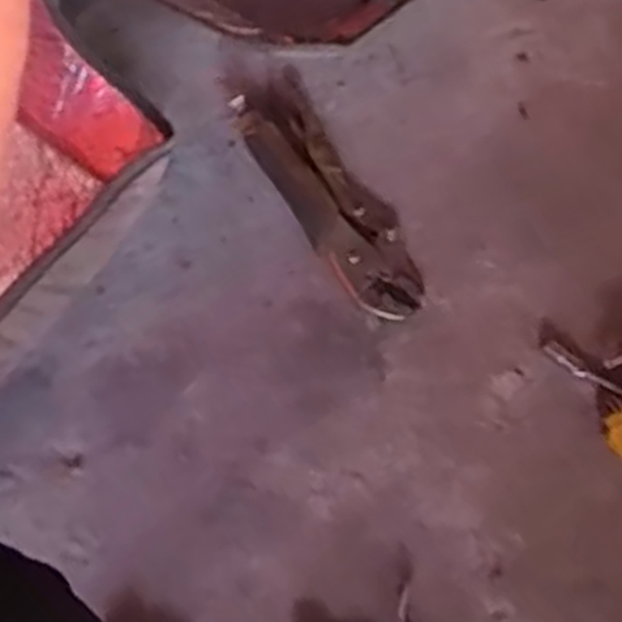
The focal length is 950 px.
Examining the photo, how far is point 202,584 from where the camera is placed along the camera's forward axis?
640 millimetres

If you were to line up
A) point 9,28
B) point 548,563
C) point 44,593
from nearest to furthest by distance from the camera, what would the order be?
point 9,28, point 44,593, point 548,563

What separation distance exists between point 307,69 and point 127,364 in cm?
27.8

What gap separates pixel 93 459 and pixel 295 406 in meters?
0.148

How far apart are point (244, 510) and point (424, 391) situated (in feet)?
0.497

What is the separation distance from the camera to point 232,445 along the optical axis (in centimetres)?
68.2

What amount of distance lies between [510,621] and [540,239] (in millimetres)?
276

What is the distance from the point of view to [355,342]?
0.695m

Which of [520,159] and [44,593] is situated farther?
[520,159]

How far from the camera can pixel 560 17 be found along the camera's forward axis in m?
0.787

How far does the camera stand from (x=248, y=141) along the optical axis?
742mm

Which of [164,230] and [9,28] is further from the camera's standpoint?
[164,230]

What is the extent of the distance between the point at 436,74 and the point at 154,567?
17.30 inches

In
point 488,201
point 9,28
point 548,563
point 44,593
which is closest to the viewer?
point 9,28

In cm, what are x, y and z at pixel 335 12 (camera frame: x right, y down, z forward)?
(2.0, -23.9, 75.9)

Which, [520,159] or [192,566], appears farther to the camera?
[520,159]

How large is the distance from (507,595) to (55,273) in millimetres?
374

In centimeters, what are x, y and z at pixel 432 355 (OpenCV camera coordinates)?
(8.8, 3.2, 68.9)

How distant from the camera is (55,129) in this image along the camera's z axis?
0.725 metres

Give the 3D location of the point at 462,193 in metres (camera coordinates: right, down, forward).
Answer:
(0.117, -0.091, 0.729)

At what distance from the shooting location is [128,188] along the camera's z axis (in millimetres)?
656

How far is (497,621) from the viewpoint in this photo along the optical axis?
0.639 metres

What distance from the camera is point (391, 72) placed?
0.774m
